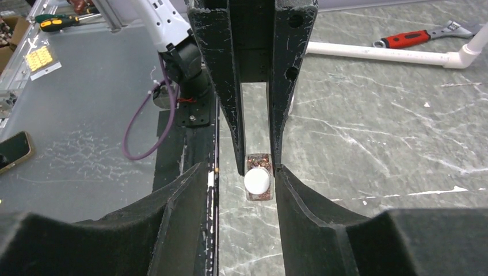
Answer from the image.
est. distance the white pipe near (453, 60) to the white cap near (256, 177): 60.8 cm
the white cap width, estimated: 1.5 cm
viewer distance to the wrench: 59.0 cm
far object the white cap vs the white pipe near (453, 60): The white pipe
